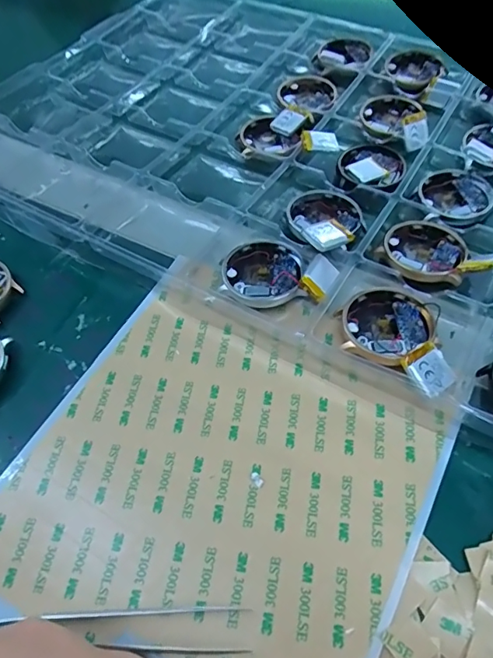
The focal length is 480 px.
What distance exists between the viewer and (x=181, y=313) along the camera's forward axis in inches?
10.03

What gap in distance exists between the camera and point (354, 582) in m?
0.18

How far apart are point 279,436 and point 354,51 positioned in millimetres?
334

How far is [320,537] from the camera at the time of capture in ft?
0.64

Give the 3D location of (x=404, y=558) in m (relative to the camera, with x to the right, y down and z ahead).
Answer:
(0.062, 0.090, 0.188)

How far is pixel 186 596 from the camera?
185 mm

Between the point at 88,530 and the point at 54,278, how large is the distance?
0.471ft

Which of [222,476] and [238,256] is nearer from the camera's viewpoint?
[222,476]

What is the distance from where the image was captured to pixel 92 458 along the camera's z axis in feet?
0.71

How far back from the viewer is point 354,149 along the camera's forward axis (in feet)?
1.05

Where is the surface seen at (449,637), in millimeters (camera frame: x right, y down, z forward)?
(73, 112, 173)

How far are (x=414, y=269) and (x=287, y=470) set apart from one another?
12.8cm

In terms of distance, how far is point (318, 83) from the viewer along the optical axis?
370 mm

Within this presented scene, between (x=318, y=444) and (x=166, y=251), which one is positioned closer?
(x=318, y=444)

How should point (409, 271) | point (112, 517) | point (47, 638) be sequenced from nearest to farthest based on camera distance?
1. point (47, 638)
2. point (112, 517)
3. point (409, 271)

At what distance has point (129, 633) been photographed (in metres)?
0.17

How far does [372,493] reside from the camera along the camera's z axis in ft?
0.66

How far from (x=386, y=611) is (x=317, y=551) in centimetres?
3.2

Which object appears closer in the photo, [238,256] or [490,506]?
[490,506]

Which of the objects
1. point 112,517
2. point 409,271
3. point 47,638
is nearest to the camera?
point 47,638

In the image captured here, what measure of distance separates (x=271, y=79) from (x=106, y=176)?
0.541ft

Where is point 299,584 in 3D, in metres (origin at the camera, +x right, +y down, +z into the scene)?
(0.021, 0.099, 0.185)

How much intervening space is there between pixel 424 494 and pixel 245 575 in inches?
3.17
